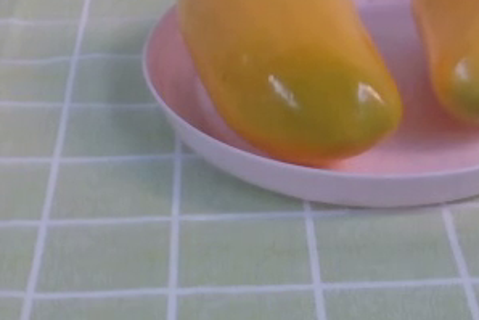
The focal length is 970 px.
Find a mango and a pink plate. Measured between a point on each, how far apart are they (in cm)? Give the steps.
Mango: pixel (293, 71), depth: about 33.5 cm
Pink plate: pixel (439, 160), depth: about 36.7 cm
Gap in the image plane: about 6.4 cm
Depth gap = 36.7 - 33.5 = 3.2 cm
Total distance = sqrt(gap in the image plane^2 + depth gap^2) = sqrt(6.4^2 + 3.2^2) = 7.2 cm
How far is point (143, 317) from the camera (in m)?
0.316
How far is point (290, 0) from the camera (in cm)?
35.3
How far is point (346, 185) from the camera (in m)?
0.338
